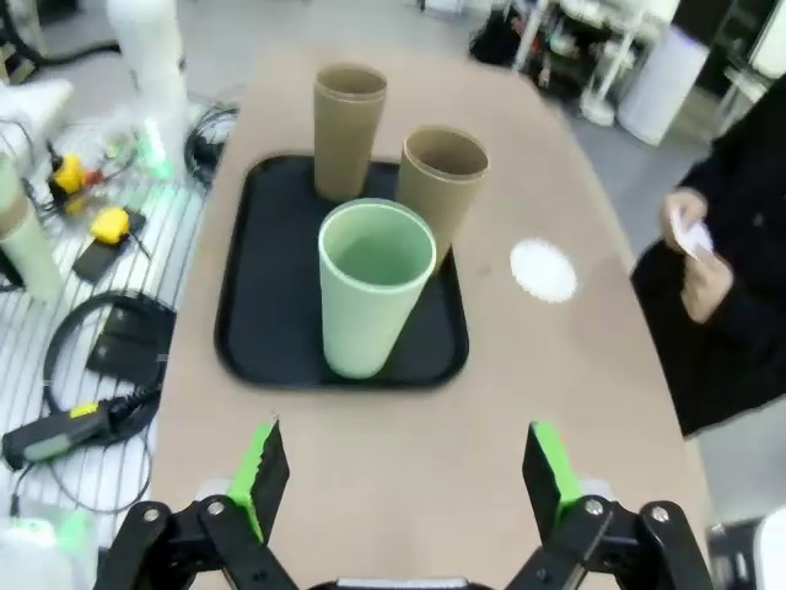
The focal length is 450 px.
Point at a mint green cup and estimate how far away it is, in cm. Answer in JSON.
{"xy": [377, 248], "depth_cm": 37.7}
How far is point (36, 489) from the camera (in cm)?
40.8
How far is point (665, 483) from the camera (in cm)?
42.4
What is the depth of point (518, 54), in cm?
265.3
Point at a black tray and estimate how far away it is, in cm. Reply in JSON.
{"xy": [268, 322], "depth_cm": 45.2}
